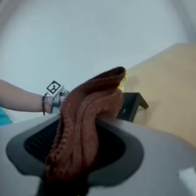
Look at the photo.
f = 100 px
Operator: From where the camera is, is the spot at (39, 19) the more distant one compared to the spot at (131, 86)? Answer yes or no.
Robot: yes
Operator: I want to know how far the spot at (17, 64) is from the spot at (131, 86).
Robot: about 155.7 cm
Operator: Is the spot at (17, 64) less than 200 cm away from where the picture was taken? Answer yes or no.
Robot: yes
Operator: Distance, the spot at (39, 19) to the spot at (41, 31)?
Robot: about 15.4 cm
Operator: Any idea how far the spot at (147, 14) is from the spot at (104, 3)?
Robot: about 44.5 cm
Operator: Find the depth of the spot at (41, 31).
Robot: about 82.7 cm
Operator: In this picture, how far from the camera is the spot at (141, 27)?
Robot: about 77.5 cm
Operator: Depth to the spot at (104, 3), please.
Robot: about 67.3 cm
